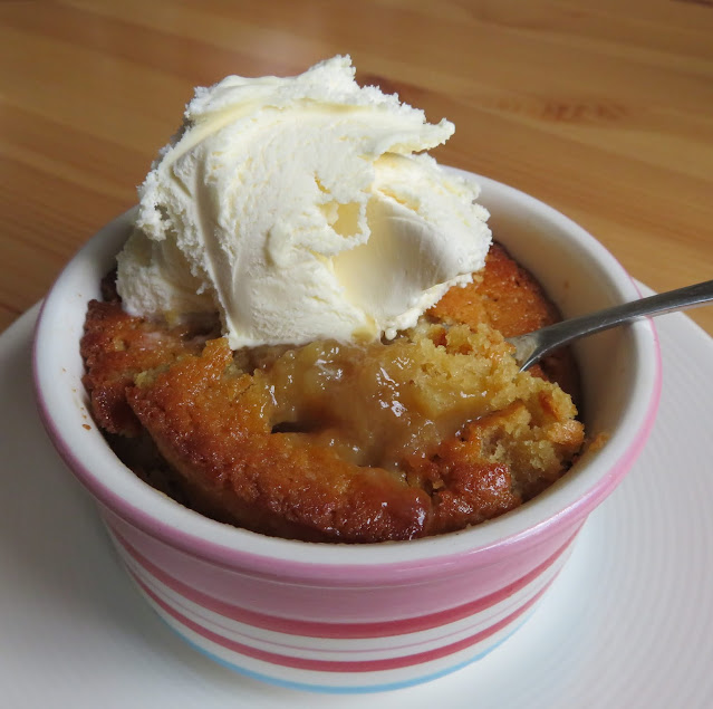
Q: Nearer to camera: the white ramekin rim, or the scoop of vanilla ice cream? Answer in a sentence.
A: The white ramekin rim is closer to the camera.
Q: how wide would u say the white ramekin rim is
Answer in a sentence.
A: That'd be about 8.1 centimeters.
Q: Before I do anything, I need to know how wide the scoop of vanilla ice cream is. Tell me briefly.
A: Around 5.5 centimeters across.
